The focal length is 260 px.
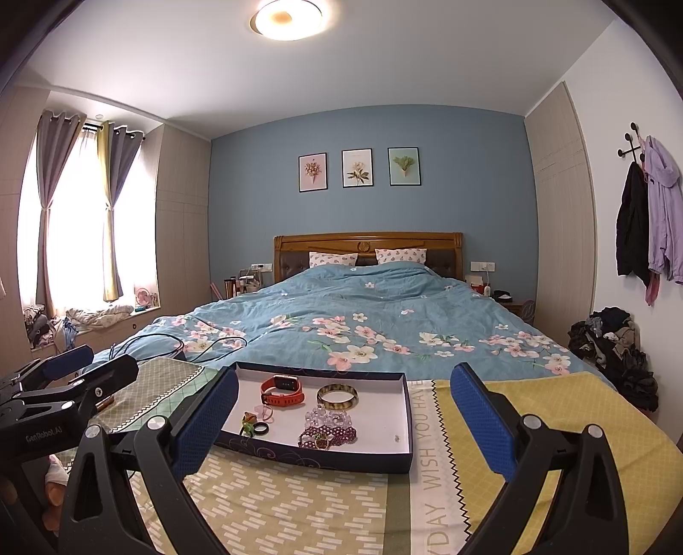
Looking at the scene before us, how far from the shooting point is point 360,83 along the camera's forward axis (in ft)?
5.698

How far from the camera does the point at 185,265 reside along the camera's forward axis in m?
2.453

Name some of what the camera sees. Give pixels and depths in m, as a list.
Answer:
- tray (324,459): 0.232 m

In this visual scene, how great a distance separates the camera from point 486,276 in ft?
7.319

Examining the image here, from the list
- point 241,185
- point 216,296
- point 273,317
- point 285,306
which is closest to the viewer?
point 273,317

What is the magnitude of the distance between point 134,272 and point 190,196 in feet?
3.384

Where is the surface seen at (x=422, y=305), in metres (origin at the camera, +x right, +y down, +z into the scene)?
(0.404, 0.051, 1.290)

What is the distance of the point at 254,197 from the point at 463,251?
2.211 m

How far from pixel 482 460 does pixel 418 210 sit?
2332 mm

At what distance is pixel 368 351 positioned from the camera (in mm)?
715

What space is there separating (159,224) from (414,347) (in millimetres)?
2504

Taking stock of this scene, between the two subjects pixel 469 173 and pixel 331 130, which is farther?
pixel 331 130

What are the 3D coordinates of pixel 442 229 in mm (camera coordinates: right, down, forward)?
(919, -614, 2253)

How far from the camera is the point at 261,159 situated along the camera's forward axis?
249.7 cm

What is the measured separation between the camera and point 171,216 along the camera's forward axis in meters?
2.165

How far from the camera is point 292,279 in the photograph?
2030 mm

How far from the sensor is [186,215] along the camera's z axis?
239.0 centimetres

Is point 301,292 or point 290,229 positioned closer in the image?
point 301,292
